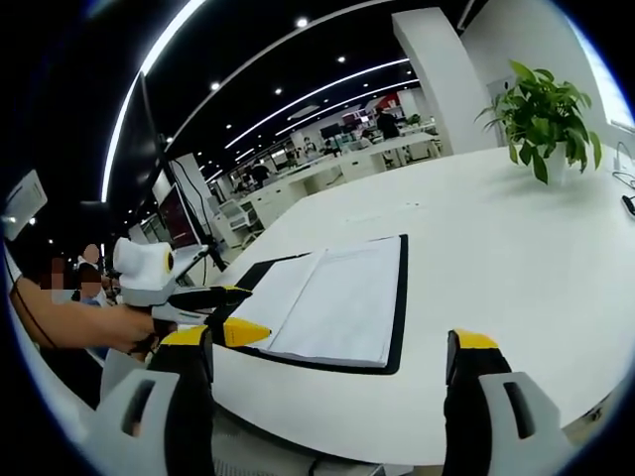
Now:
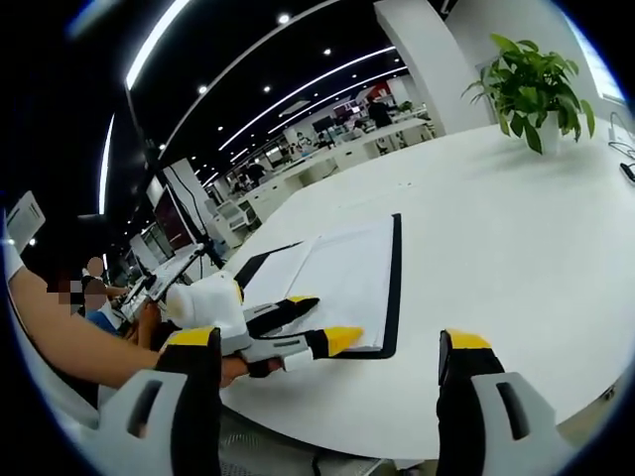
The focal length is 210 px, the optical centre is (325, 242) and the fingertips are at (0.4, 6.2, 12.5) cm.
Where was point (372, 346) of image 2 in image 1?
[377, 362]
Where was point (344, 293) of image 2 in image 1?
[351, 309]
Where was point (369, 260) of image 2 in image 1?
[376, 279]
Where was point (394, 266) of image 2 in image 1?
[400, 286]
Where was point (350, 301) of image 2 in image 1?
[357, 318]
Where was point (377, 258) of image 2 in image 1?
[384, 277]
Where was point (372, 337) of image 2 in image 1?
[378, 353]
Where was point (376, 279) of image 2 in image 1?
[382, 297]
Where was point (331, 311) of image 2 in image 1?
[339, 326]
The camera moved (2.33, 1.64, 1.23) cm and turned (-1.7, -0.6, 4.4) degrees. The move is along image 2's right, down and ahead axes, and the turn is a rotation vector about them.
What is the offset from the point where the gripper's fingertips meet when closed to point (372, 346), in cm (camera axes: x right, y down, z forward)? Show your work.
Match in image 1: (377, 362)
Lens distortion: too large to triangulate
Estimated depth ≈ 20.5 cm
Right of the camera ≈ 5.1 cm
Down from the camera ≈ 11.3 cm
Offset = (right, down, depth) - fingertips = (5.1, 11.3, 20.5) - (0.4, 6.2, 12.5) = (4.7, 5.1, 8.0) cm
If I closed now, would that point be between the fingertips? no
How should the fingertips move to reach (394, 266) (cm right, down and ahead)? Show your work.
Match in image 1: (400, 286)
Lens distortion: too large to triangulate
Estimated depth ≈ 30.8 cm
Right of the camera ≈ 10.5 cm
Down from the camera ≈ 3.6 cm
Offset = (right, down, depth) - fingertips = (10.5, 3.6, 30.8) - (0.4, 6.2, 12.5) = (10.1, -2.6, 18.3) cm
If I closed now, would that point be between the fingertips? no
